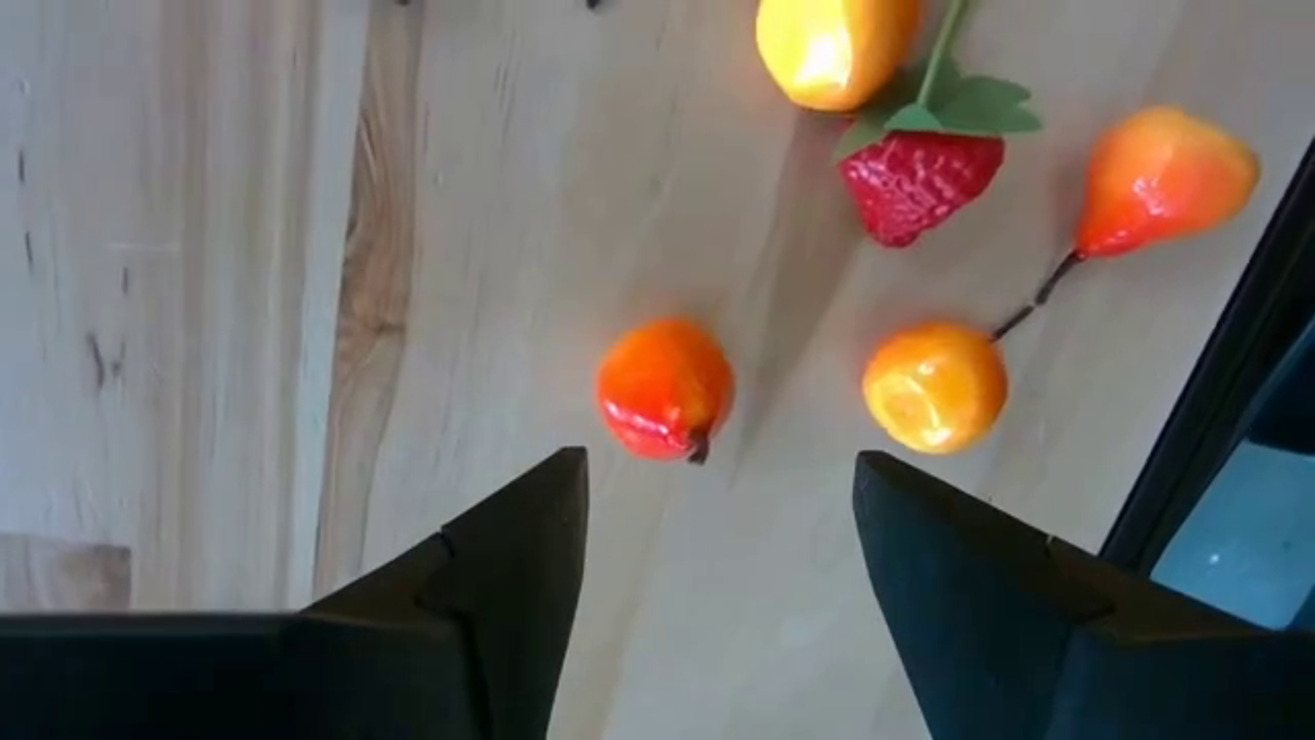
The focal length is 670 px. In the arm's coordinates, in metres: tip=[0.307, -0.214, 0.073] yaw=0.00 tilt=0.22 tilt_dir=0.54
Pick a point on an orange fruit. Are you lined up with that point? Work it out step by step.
Orange fruit: at (666, 387)
Spot straight below the gripper: (680, 429)
Gap right in the picture ≈ -0.002 m
Gap up in the picture ≈ 0.008 m
Picture right, in the arm's axes = (cos(yaw), sin(yaw)) = (cos(0.00), sin(0.00)) = (1.000, 0.000)
Picture up, in the arm's axes = (-sin(yaw), cos(yaw)) = (0.000, 1.000)
Move = gap right * picture right + gap up * picture up = -0.002 * (1.000, 0.000) + 0.008 * (0.000, 1.000) = (-0.002, 0.008) m
New position = tip + move = (0.307, -0.214) + (-0.002, 0.008) = (0.305, -0.206) m
Length of the move = sqrt((-0.002)^2 + 0.008^2) = 0.008 m
Lined up (within 0.02 m)? 0.008 < 0.02, so yes
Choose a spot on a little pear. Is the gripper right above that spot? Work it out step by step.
Little pear: at (1163, 175)
Spot straight below the gripper: (680, 429)
Gap right in the picture ≈ 0.105 m
Gap up in the picture ≈ 0.052 m
Picture right, in the arm's axes = (cos(yaw), sin(yaw)) = (cos(0.00), sin(0.00)) = (1.000, 0.000)
Picture up, in the arm's axes = (-sin(yaw), cos(yaw)) = (0.000, 1.000)
Move = gap right * picture right + gap up * picture up = 0.105 * (1.000, 0.000) + 0.052 * (0.000, 1.000) = (0.105, 0.052) m
New position = tip + move = (0.307, -0.214) + (0.105, 0.052) = (0.412, -0.162) m
Length of the move = sqrt(0.105^2 + 0.052^2) = 0.117 m
Lined up (within 0.02 m)? 0.117 >= 0.02, so no
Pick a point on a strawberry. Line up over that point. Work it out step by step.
Strawberry: at (919, 175)
Spot straight below the gripper: (680, 429)
Gap right in the picture ≈ 0.048 m
Gap up in the picture ≈ 0.052 m
Picture right, in the arm's axes = (cos(yaw), sin(yaw)) = (cos(0.00), sin(0.00)) = (1.000, 0.000)
Picture up, in the arm's axes = (-sin(yaw), cos(yaw)) = (0.000, 1.000)
Move = gap right * picture right + gap up * picture up = 0.048 * (1.000, 0.000) + 0.052 * (0.000, 1.000) = (0.048, 0.052) m
New position = tip + move = (0.307, -0.214) + (0.048, 0.052) = (0.355, -0.162) m
Length of the move = sqrt(0.048^2 + 0.052^2) = 0.071 m
Lined up before moving (within 0.02 m)? 0.071 >= 0.02, so no
